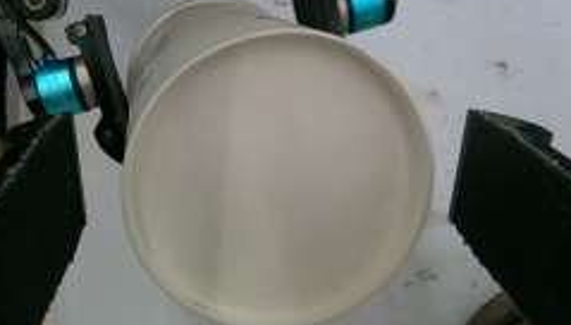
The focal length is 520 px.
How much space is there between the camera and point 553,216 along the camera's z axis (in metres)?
0.085

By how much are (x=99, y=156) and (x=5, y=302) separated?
7.64 inches

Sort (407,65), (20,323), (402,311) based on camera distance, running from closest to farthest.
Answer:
(20,323), (402,311), (407,65)

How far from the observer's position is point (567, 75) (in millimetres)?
319

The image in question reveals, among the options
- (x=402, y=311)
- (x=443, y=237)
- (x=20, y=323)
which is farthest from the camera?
(x=443, y=237)

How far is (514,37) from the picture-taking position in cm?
33.3

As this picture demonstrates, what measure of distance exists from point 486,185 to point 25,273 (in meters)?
0.082

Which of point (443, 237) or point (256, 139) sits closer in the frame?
point (256, 139)

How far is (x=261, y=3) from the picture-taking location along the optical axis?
12.99 inches

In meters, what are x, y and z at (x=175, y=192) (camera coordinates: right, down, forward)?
(-0.019, 0.005, 0.089)

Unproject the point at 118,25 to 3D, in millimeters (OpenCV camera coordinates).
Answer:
(-102, -84, 309)

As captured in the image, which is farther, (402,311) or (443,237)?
(443,237)

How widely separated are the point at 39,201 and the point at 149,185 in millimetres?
18

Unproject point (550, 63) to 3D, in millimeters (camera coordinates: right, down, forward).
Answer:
(153, -58, 323)

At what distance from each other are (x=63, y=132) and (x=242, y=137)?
34mm

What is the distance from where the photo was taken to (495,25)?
0.338m

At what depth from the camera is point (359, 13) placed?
5.38 inches

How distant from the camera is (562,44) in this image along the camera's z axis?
1.094 ft

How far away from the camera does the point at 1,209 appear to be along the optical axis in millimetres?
70

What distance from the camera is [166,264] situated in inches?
3.54

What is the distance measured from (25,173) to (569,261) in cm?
8.4

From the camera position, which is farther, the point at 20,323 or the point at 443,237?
the point at 443,237

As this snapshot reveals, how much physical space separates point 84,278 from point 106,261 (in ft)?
0.038
